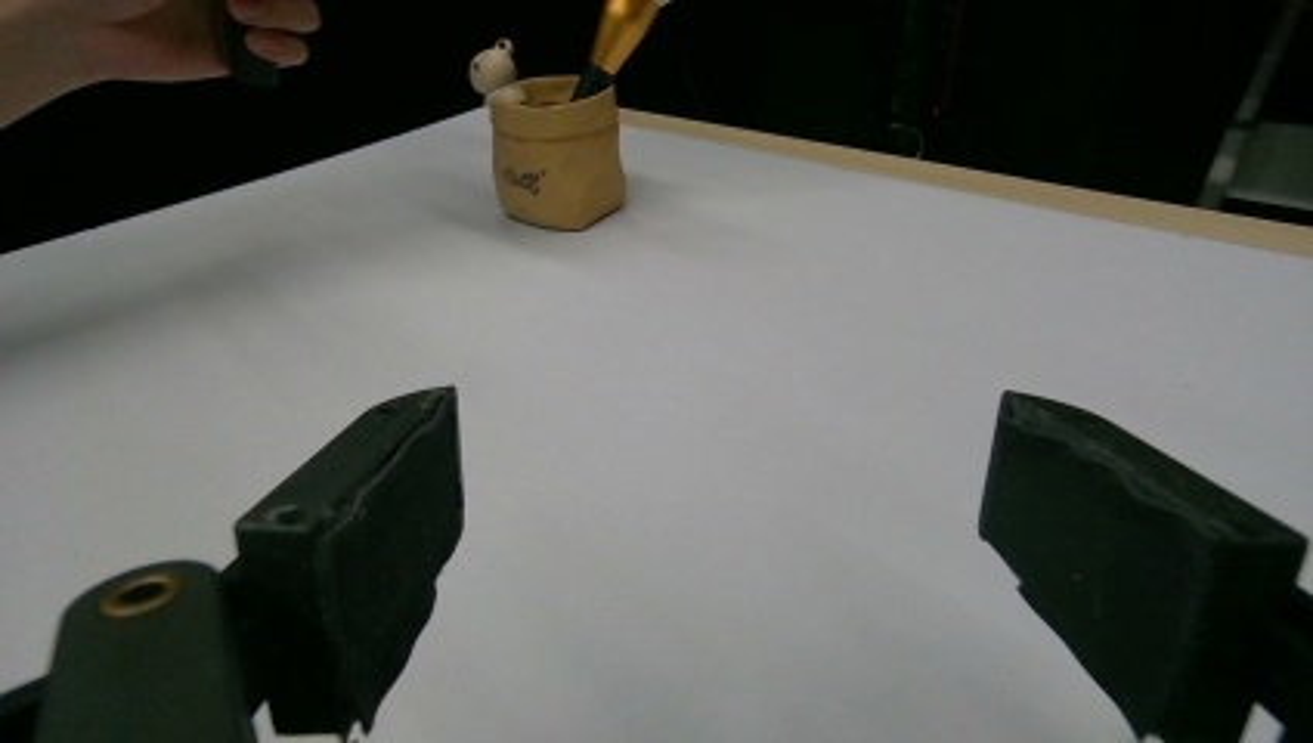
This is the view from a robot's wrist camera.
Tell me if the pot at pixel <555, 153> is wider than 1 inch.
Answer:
Yes.
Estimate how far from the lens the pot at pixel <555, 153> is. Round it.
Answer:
39 centimetres.
